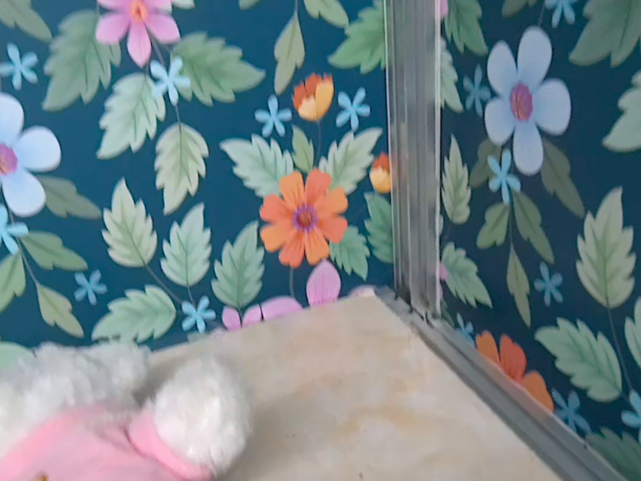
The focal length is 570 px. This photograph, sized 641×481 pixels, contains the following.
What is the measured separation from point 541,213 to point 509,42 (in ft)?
0.37

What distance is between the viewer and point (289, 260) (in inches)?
21.03

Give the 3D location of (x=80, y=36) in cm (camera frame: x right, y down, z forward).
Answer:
(-18.1, -14.2, 42.2)

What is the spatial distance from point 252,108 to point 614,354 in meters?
0.31

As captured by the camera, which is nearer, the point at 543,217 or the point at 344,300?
the point at 543,217

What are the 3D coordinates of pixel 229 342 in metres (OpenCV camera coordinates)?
(-0.082, 0.084, 0.497)

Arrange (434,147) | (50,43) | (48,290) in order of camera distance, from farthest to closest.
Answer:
(434,147)
(48,290)
(50,43)

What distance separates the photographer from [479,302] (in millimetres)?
526

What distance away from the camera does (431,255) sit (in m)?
0.56

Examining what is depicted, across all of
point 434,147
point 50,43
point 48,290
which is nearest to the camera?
point 50,43

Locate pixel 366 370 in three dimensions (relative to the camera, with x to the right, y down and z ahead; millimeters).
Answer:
(34, 94, 448)

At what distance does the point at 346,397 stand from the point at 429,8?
0.959ft

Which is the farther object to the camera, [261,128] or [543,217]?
[261,128]

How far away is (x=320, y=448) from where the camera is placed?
37.4 centimetres

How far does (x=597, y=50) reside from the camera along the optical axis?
0.38 meters

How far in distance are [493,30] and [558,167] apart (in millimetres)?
104

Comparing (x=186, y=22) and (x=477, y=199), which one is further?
(x=477, y=199)

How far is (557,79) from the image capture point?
0.41m

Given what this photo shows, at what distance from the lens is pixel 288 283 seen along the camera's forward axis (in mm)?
540

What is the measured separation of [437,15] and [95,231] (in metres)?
0.32

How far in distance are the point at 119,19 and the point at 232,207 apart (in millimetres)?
164

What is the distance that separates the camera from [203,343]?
498 millimetres

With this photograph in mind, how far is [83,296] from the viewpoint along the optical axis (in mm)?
477
